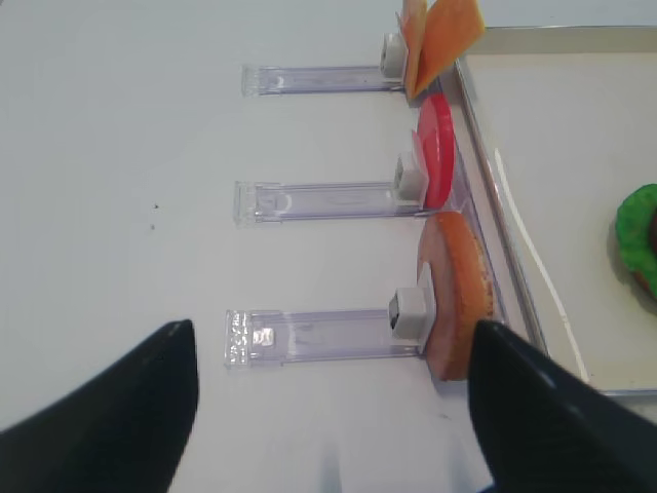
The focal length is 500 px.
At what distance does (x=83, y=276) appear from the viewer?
357 mm

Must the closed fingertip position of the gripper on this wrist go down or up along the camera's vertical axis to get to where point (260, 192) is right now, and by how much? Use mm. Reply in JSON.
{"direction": "up", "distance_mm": 53}

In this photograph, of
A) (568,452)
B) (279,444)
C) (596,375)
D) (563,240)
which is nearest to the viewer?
(568,452)

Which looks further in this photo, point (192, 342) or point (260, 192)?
point (260, 192)

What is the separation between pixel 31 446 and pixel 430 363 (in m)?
0.26

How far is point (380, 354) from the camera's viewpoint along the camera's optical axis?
1.065 feet

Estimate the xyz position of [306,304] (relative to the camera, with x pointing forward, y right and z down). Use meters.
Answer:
(0.346, -0.016, 0.056)

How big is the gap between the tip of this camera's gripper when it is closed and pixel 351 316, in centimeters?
22.3

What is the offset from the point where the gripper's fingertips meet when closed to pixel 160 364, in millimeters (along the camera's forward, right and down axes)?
(-25, -33, -1)

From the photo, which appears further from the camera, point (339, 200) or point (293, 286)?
point (339, 200)

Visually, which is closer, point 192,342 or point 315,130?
point 192,342

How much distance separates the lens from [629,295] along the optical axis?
1.161 feet

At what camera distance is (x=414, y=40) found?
0.42m

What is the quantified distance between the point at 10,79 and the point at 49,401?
0.33m

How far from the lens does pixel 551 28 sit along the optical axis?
504 mm

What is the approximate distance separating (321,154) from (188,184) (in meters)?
0.11

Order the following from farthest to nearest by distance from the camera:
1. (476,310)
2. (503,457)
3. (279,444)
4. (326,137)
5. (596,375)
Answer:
(326,137)
(596,375)
(279,444)
(476,310)
(503,457)

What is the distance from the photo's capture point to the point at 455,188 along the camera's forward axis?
402 mm

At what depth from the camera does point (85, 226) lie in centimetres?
38.2

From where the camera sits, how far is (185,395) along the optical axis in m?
0.11

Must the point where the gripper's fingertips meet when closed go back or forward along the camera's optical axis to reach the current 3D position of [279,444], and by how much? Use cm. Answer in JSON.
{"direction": "forward", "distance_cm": 17.3}

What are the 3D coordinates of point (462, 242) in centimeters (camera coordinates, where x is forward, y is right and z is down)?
(26.4, 7.0, 1.0)

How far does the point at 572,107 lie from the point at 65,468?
494 mm

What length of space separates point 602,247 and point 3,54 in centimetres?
57.3

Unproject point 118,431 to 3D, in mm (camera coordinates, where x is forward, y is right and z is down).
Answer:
(80, -33, 33)

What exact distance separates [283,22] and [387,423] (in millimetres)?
420

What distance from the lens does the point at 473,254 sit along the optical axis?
257 millimetres
